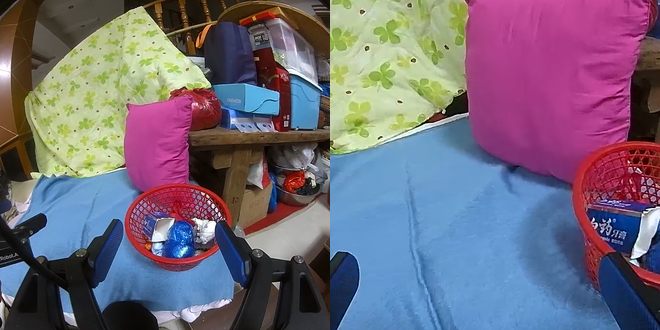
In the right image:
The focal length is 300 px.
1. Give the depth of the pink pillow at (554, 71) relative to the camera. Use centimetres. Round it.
44
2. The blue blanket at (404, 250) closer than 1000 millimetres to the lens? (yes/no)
Yes.
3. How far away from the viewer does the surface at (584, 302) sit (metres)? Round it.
0.36
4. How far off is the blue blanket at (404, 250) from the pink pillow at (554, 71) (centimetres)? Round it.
38
